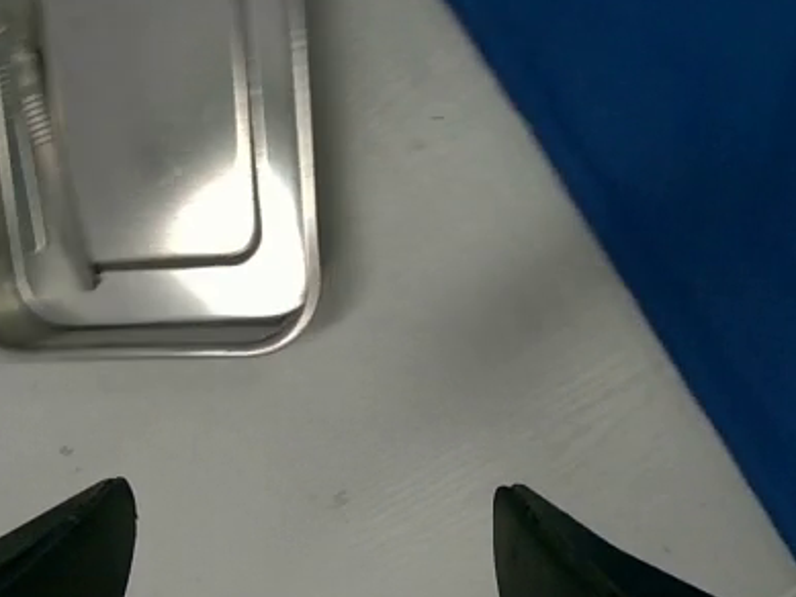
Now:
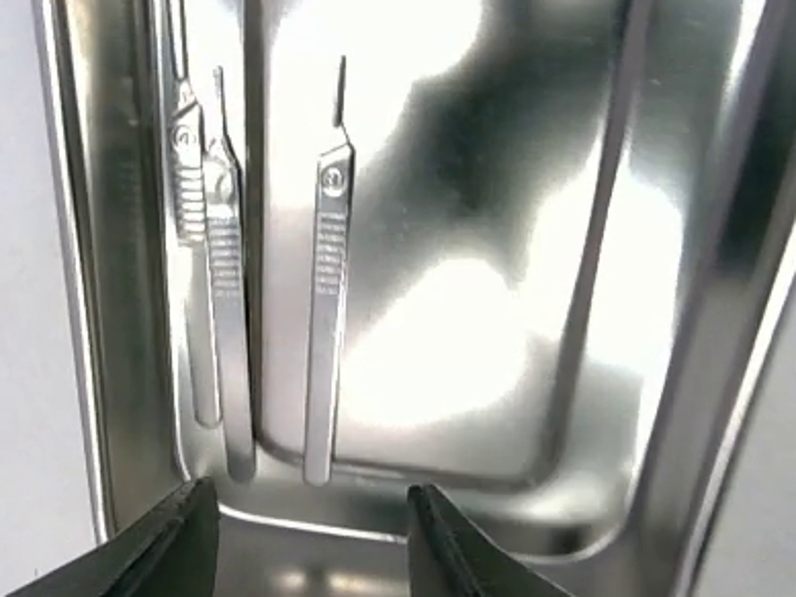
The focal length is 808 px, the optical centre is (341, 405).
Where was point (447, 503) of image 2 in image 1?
on the gripper
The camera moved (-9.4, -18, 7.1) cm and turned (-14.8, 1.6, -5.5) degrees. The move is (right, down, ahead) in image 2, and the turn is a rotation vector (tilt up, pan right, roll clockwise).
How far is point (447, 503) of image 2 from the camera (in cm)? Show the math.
Match in image 1: it moves with the camera, so can't triangulate
Estimated depth ≈ 13.0 cm
